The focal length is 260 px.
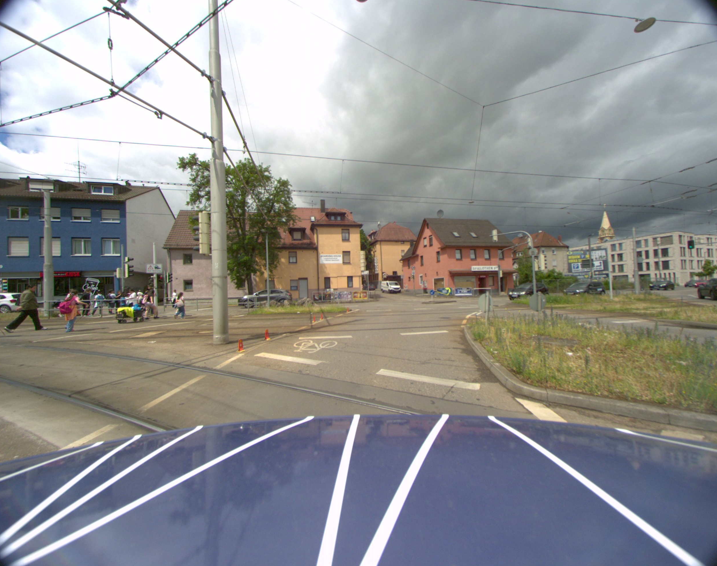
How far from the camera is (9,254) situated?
74.0ft

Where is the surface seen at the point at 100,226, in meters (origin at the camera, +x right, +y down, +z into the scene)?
(-23.83, -5.18, 24.14)

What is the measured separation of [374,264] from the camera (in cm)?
6062

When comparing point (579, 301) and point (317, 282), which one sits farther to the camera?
point (317, 282)

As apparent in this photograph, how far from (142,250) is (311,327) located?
27048 millimetres

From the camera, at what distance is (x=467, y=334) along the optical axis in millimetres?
7802

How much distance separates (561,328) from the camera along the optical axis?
7452mm

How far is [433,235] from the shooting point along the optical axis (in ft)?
118

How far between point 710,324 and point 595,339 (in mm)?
7450

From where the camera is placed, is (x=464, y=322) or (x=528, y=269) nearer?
(x=464, y=322)

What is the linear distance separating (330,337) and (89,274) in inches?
1141

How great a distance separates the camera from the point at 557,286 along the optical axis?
3802cm

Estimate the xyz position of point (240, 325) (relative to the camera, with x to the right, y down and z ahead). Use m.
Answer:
(-5.12, 1.85, 11.41)

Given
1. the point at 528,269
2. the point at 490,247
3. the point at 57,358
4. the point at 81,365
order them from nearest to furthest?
the point at 81,365
the point at 57,358
the point at 490,247
the point at 528,269

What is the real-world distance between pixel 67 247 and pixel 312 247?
2180 centimetres

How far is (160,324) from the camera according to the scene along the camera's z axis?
11.9 metres

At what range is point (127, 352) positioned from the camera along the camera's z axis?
21.7 ft

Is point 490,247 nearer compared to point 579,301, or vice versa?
point 579,301

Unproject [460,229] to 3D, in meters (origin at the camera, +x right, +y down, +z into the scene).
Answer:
(14.12, -7.37, 36.18)

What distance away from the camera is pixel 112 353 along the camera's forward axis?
6.51 metres

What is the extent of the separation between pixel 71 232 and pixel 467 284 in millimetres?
41388

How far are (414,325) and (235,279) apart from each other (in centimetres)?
1791

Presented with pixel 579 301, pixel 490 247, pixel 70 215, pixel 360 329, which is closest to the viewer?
pixel 360 329
